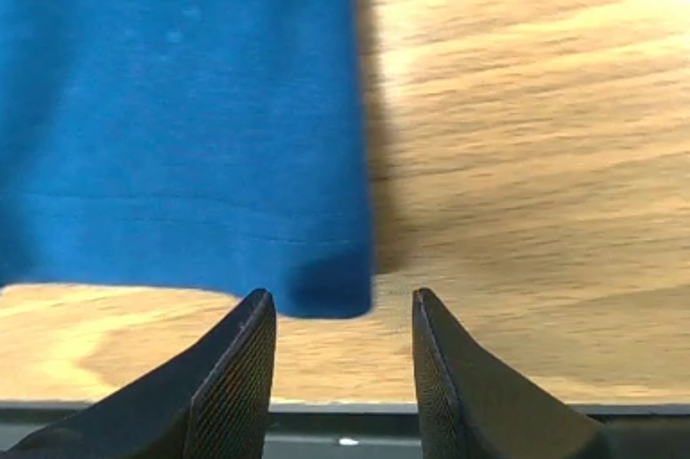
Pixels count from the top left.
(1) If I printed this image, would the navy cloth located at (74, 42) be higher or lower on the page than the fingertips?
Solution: higher
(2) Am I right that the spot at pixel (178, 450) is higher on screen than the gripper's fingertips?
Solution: no
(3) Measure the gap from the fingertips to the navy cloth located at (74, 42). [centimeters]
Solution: 8.4 cm
